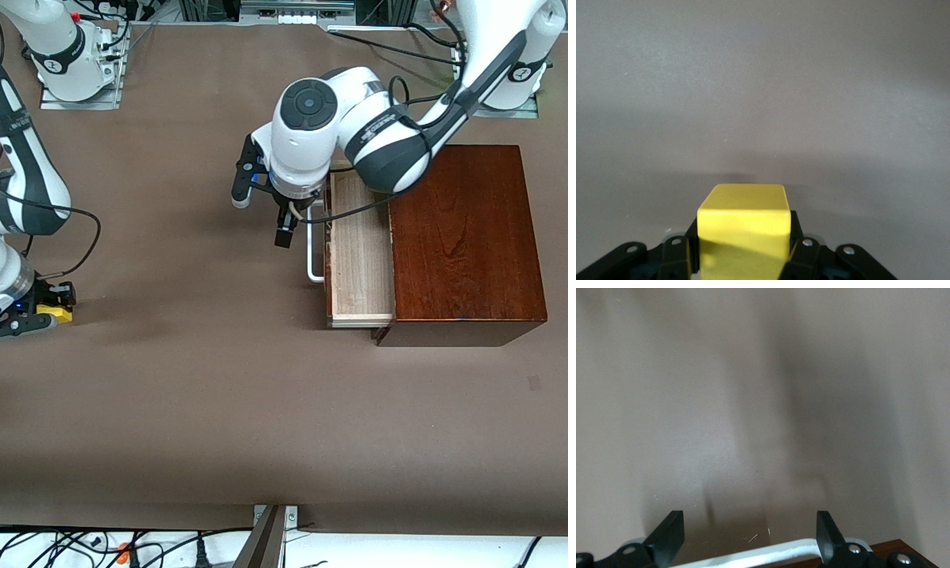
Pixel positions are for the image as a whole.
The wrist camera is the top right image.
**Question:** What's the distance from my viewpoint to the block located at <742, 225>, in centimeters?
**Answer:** I'd estimate 12.3 centimeters.

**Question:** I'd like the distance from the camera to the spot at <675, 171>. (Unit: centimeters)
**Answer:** Looks like 19.7 centimeters.

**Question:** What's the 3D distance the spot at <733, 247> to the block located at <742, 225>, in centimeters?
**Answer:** Somewhere around 1.4 centimeters.

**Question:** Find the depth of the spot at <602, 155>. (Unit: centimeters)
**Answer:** Estimated at 19.5 centimeters.

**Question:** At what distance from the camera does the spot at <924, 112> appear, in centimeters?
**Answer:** I'd say 19.4 centimeters.

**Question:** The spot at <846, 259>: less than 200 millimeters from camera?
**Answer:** Yes

